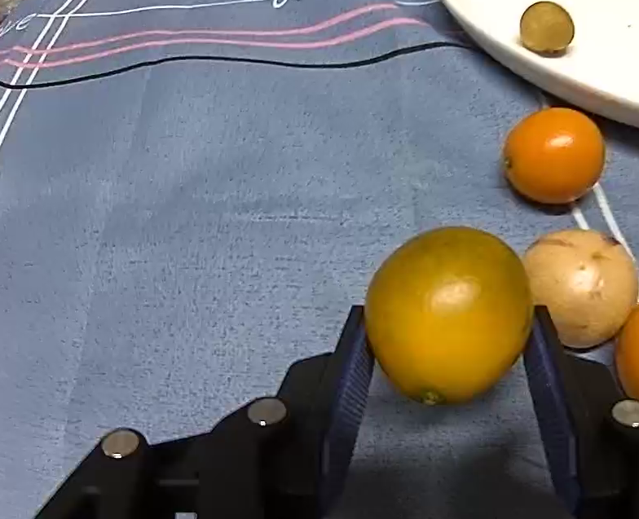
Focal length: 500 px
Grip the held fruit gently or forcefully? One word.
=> Gently
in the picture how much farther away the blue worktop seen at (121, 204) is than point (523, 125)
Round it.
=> Around 4 centimeters deeper.
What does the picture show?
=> A black gripper holds a yellowish-orange fruit above a blue cloth, with other round produce and part of a white plate nearby.
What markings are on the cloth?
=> It has pink, black and white lines on it.
